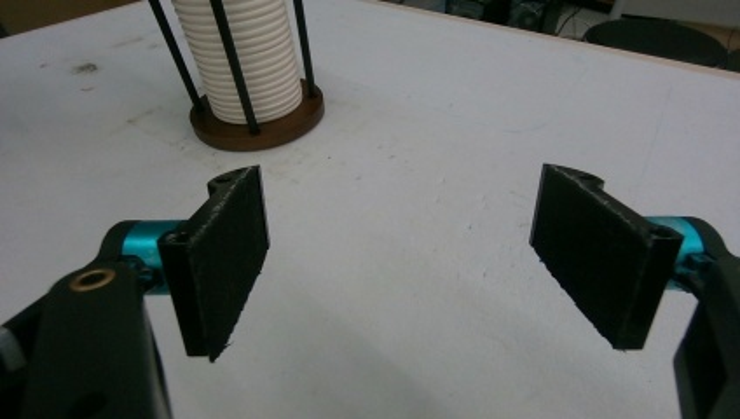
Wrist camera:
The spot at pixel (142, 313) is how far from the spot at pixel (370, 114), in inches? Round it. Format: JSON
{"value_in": 11}
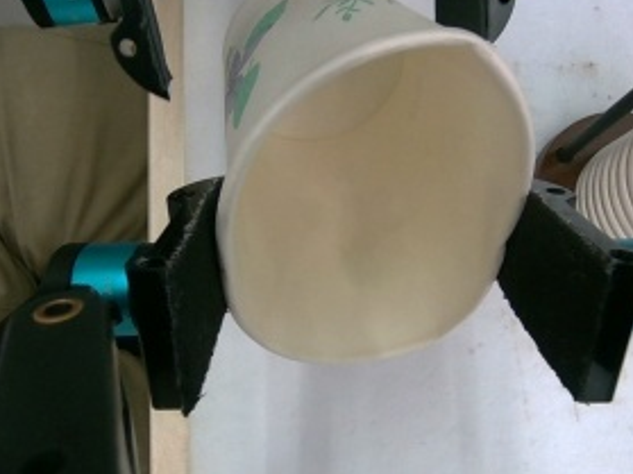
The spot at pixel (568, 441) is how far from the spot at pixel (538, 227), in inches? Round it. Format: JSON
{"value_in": 6}
